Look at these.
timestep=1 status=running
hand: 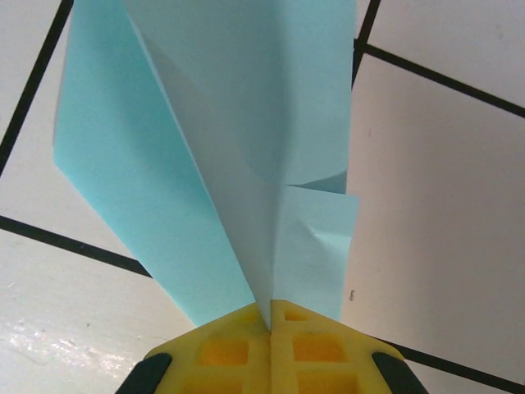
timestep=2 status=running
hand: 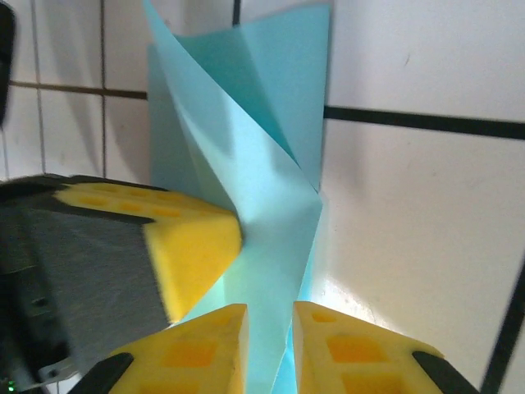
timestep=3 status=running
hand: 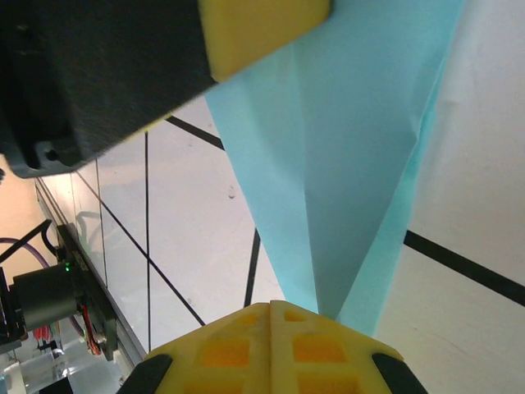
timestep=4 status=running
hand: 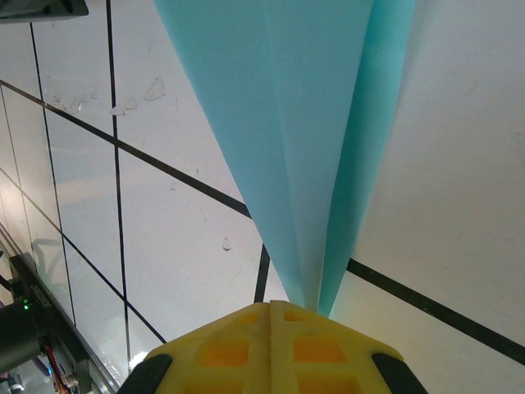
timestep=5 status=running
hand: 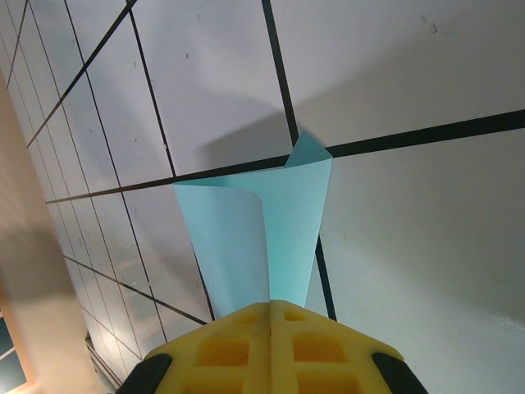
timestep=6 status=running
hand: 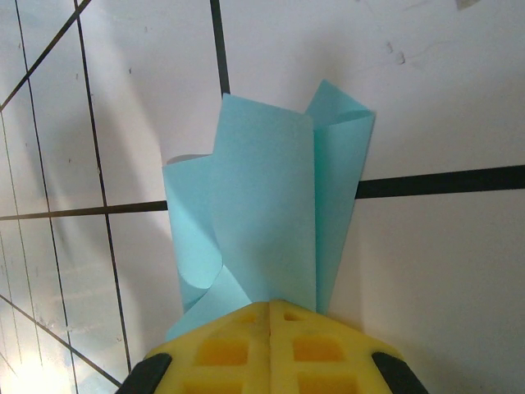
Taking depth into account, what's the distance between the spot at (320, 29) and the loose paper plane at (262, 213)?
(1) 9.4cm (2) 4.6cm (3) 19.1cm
(2) 4.6cm
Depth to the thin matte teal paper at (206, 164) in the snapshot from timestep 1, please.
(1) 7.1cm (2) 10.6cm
(2) 10.6cm
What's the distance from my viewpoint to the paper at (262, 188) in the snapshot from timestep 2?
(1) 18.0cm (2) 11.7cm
(2) 11.7cm
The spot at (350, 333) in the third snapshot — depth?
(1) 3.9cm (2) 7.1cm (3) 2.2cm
(2) 7.1cm
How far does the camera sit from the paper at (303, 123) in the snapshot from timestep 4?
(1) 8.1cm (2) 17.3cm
(1) 8.1cm
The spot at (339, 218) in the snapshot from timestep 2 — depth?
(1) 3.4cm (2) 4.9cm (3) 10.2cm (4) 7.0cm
(3) 10.2cm
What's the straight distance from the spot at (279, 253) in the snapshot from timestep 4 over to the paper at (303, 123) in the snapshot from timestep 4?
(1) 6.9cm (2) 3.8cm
(2) 3.8cm
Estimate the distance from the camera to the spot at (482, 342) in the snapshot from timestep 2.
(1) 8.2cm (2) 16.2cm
(1) 8.2cm
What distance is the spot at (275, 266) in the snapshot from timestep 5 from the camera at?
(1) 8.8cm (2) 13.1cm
(2) 13.1cm
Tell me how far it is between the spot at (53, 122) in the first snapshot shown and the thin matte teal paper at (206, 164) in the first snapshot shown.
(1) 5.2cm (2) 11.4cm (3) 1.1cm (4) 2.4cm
(1) 5.2cm
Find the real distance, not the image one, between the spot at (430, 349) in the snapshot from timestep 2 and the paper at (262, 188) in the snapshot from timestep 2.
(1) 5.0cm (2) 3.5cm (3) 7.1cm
(3) 7.1cm
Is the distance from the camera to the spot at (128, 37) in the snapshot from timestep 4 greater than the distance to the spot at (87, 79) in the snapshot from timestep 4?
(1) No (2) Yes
(1) No
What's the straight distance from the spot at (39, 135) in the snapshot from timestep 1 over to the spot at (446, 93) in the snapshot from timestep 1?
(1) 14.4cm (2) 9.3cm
(1) 14.4cm
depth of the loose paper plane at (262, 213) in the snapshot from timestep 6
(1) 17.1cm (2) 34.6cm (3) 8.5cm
(3) 8.5cm
